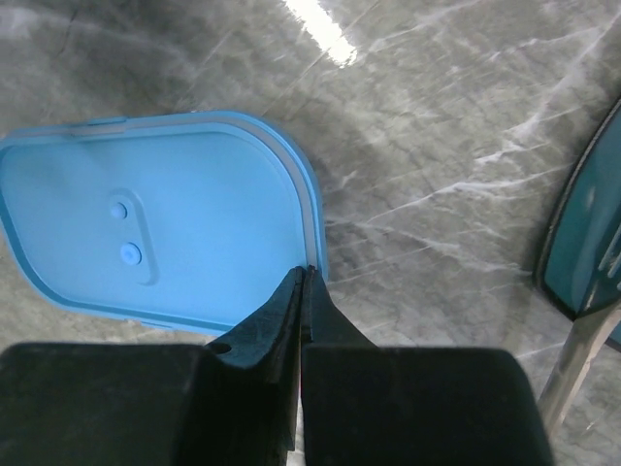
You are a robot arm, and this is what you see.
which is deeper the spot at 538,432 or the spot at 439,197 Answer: spot at 439,197
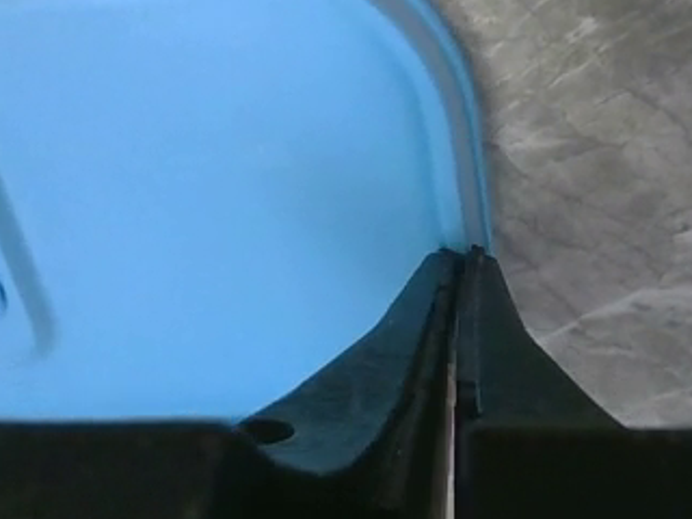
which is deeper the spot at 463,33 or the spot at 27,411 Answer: spot at 27,411
